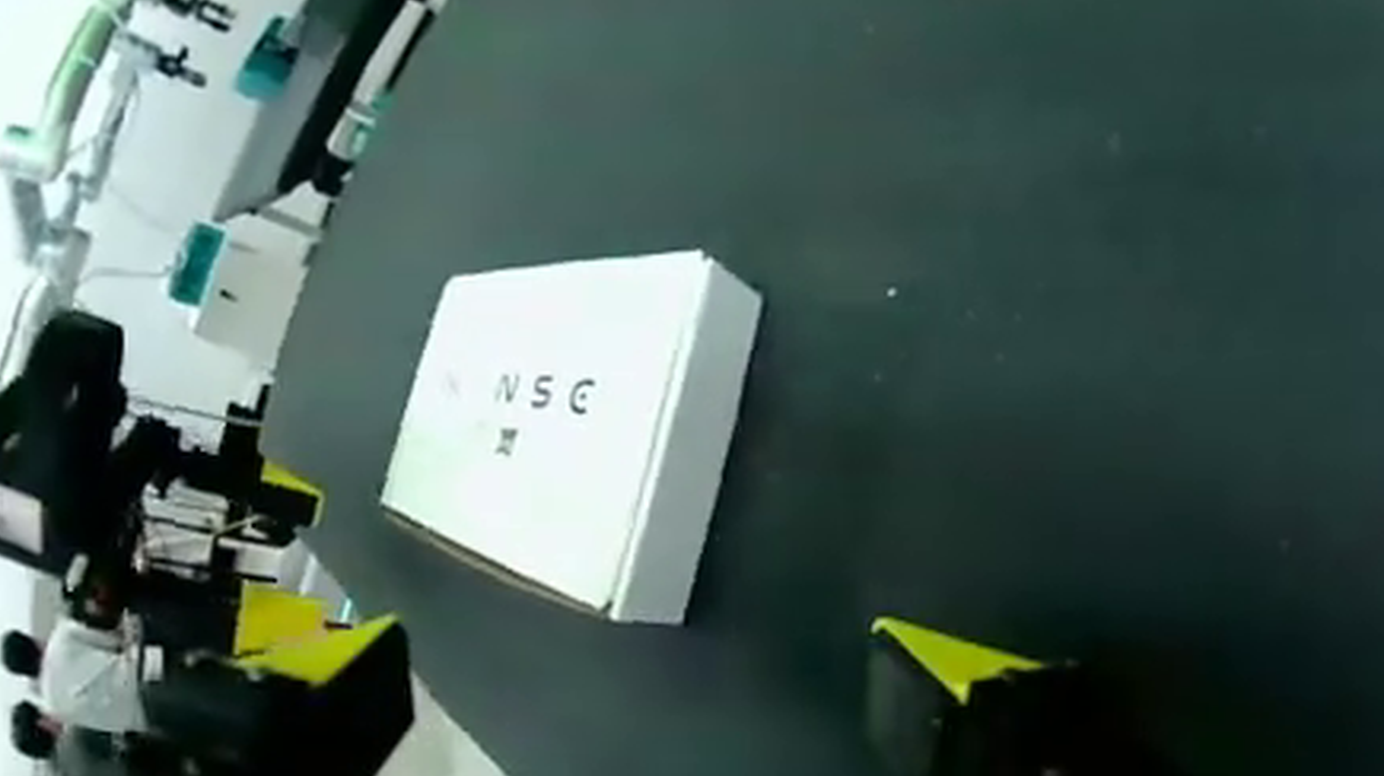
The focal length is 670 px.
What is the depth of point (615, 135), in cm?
40.0
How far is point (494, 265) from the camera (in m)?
0.450
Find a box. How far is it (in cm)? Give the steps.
Position in the image: (571, 424)
Edge pixels: (527, 579), (611, 259)
Apparent span = √((611 − 527)² + (579 − 259)²) = 331 px
Real span ≈ 14.7 cm
Distance = focal length × real span ÷ apparent span = 670 × 14.7 ÷ 331 = 29.8 cm
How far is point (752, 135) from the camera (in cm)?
31.9
